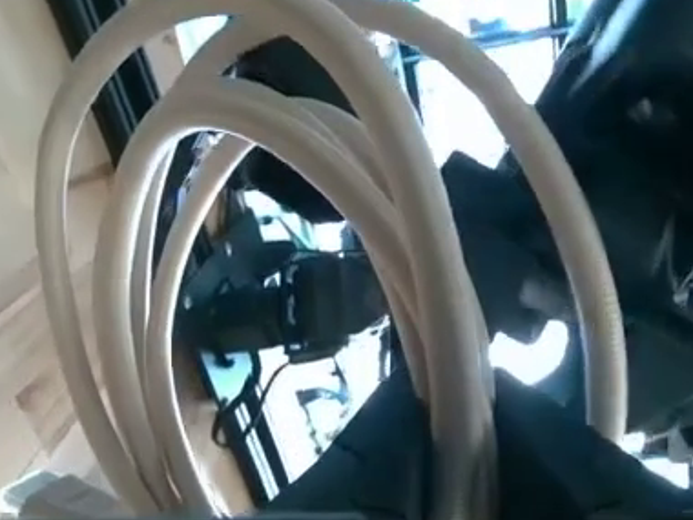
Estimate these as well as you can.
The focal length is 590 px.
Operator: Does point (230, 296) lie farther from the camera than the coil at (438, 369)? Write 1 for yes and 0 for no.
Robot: 1
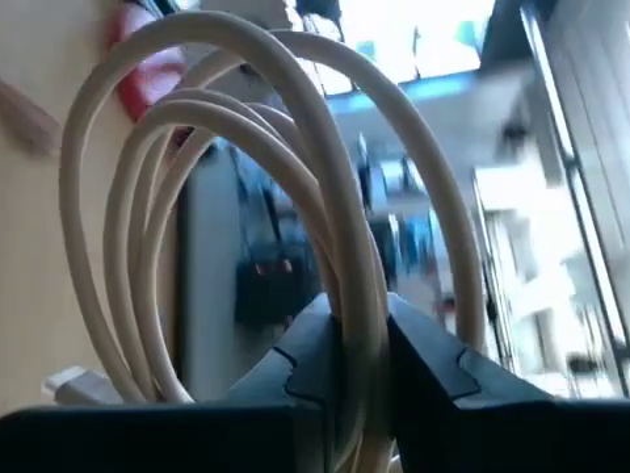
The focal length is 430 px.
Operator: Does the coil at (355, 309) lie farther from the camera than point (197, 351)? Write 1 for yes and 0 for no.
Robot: 0
